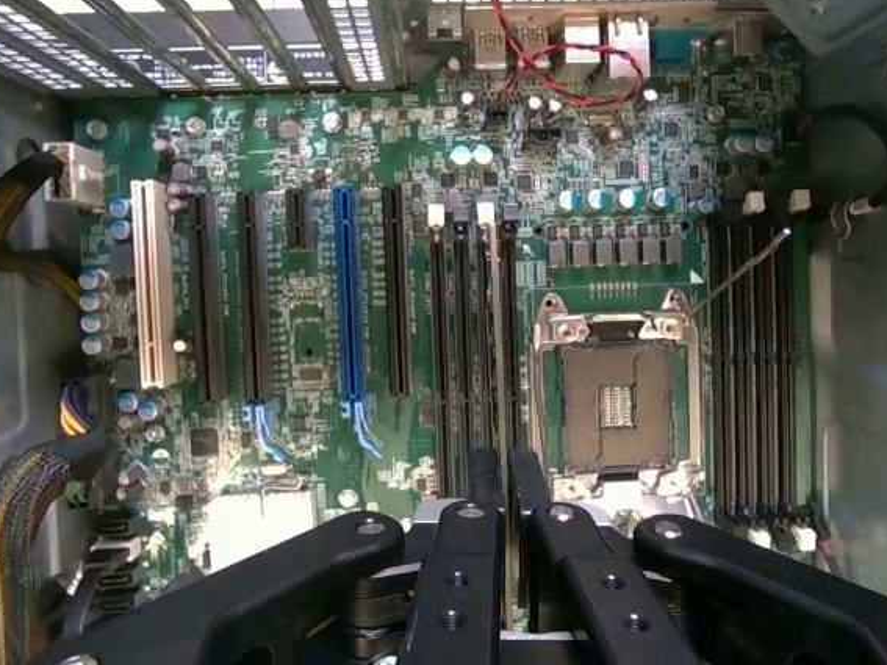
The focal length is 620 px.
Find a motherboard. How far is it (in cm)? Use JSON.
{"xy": [316, 335], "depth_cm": 27.2}
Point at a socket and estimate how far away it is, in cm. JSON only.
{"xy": [617, 402], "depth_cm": 27.7}
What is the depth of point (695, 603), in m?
0.10
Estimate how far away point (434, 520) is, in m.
0.12
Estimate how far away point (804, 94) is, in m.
0.28
